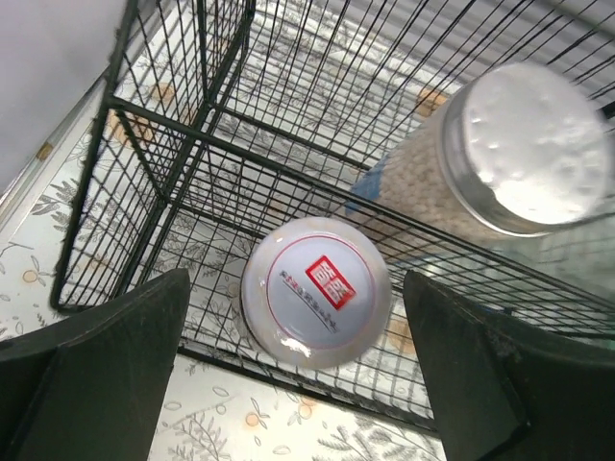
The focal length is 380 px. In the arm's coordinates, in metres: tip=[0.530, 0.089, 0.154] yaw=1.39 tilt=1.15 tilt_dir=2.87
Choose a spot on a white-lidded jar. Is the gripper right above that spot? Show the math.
White-lidded jar: pixel (314, 306)
Spot straight below the gripper: (296, 279)
Gap right in the picture ≈ 0.007 m
Gap up in the picture ≈ -0.011 m
Picture right, in the arm's axes = (cos(yaw), sin(yaw)) = (cos(1.39), sin(1.39)) = (0.180, 0.984)
Picture up, in the arm's axes = (-sin(yaw), cos(yaw)) = (-0.984, 0.180)
Move = gap right × picture right + gap up × picture up = 0.007 × (0.180, 0.984) + (-0.011) × (-0.984, 0.180) = (0.012, 0.005) m
Goal = tip + move = (0.530, 0.089) + (0.012, 0.005) = (0.542, 0.094) m
Length of the move = √(0.012² + 0.005²) = 0.013 m
Lined up (within 0.02 m)? 0.013 < 0.02, so yes
